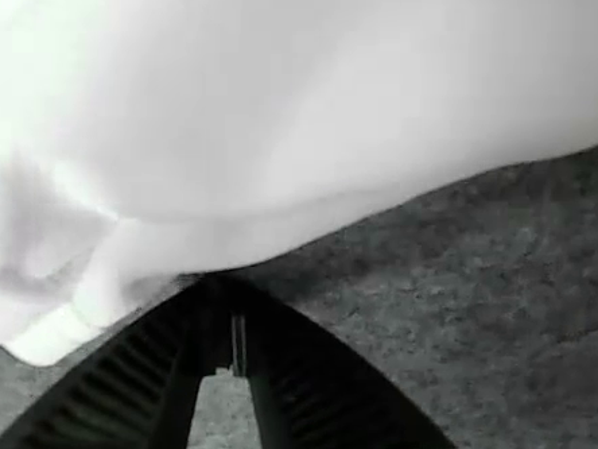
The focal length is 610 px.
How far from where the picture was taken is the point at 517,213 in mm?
123

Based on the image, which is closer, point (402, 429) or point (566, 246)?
point (402, 429)

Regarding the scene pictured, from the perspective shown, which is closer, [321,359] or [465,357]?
[321,359]

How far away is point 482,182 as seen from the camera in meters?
0.118

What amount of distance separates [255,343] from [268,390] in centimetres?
1.2

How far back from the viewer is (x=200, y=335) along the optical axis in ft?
0.382

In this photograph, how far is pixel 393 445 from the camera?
0.088 metres

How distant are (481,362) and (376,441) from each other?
0.071 metres

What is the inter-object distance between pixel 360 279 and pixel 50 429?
6.8cm

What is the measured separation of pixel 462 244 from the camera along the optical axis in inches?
5.00

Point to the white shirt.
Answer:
[245, 57]

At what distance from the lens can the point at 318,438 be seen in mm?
89

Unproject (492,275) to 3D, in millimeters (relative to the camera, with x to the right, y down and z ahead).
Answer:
(40, 11, 133)

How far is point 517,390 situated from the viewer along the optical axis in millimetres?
160

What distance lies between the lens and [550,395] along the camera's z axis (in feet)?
0.532

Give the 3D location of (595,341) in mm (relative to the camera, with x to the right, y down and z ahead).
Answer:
(68, 27, 149)

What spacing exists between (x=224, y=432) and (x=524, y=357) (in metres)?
0.076
